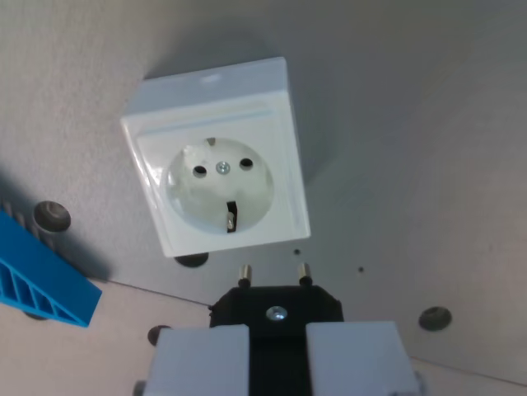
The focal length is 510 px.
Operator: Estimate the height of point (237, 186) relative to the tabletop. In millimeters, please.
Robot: ~34 mm
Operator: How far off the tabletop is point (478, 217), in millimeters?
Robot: ~0 mm
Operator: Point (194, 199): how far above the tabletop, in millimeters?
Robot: ~39 mm
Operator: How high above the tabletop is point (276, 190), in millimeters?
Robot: ~50 mm
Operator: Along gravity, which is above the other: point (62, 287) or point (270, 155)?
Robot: point (270, 155)
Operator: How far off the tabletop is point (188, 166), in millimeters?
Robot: ~35 mm
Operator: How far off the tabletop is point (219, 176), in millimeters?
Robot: ~33 mm
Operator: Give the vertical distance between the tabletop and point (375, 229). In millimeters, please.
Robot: ~0 mm
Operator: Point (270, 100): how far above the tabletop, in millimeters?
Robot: ~47 mm
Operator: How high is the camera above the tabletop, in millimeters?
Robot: ~217 mm
